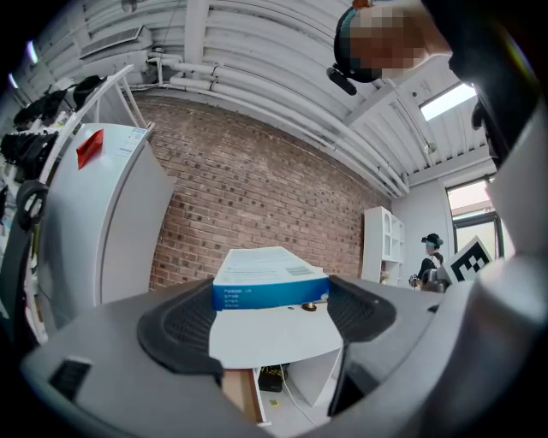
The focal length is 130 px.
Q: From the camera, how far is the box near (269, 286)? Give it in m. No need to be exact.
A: Its depth is about 0.07 m.
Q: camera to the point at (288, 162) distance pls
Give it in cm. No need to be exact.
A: The camera is 128 cm from the point at (288, 162).
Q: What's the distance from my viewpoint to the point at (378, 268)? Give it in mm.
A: Depth: 1201 mm.
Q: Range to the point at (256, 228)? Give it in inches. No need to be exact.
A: It's roughly 41 in from the lens.
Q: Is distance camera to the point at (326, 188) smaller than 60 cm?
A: no
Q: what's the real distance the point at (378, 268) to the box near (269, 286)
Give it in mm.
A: They're about 1746 mm apart.
